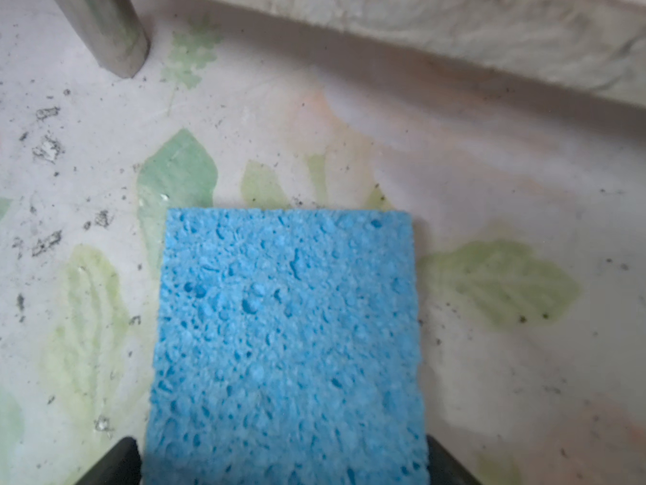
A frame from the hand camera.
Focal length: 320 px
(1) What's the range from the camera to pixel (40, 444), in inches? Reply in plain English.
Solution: From the viewpoint of this photo, pixel (40, 444) is 3.4 inches away.
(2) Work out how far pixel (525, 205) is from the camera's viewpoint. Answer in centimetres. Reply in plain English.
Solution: The range from the camera to pixel (525, 205) is 12.7 centimetres.
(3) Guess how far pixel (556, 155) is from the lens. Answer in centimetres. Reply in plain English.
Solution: In camera coordinates, pixel (556, 155) has a depth of 13.4 centimetres.
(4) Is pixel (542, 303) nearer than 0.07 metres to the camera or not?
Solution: no
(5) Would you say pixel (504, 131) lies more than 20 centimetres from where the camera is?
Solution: no
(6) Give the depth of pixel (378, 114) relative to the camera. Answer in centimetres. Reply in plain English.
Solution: In this image, the depth of pixel (378, 114) is roughly 13.2 centimetres.
